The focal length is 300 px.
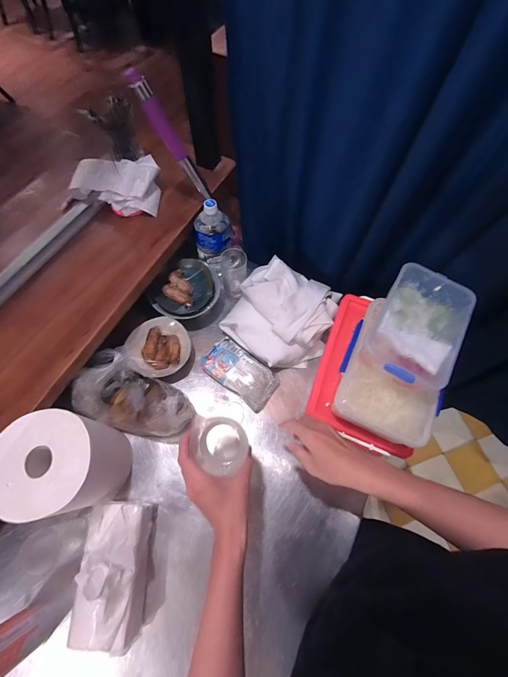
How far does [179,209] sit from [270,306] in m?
0.325

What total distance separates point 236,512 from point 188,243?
2.088 ft

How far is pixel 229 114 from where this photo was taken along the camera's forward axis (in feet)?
2.081

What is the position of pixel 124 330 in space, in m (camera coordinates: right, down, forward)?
(-0.300, -0.018, 0.684)

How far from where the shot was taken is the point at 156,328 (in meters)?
0.729

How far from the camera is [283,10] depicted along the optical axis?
0.494 meters

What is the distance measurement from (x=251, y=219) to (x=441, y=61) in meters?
0.508

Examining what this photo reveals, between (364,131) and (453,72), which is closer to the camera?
(453,72)

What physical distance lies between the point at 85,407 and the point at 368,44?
32.10 inches

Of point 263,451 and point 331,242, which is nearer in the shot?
point 263,451

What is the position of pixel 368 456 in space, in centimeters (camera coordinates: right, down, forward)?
(16.8, 17.3, 43.2)

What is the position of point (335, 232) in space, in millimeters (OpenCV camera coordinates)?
(223, -291, 809)

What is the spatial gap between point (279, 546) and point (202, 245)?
0.689 meters

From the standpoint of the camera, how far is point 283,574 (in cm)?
56.7

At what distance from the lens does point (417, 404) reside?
52.0cm

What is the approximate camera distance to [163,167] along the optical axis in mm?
789

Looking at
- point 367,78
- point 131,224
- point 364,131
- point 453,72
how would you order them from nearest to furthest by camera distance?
1. point 453,72
2. point 367,78
3. point 364,131
4. point 131,224

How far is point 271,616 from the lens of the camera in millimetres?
538

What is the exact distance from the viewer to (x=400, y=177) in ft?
2.031

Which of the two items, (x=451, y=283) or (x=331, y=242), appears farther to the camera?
(x=331, y=242)

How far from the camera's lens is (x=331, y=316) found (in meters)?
0.707

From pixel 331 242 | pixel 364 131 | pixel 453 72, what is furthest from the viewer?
pixel 331 242

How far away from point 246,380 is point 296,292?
0.231 metres
